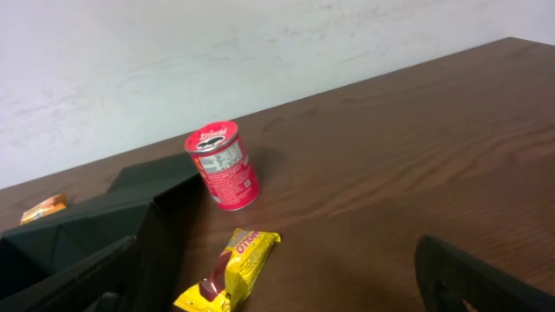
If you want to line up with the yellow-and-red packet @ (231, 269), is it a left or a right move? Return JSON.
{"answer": "left"}
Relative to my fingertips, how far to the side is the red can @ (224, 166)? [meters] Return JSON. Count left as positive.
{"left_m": 0.064}
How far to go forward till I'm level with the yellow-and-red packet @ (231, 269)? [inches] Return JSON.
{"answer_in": 5.1}
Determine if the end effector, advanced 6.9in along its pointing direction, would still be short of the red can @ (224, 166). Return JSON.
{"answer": true}
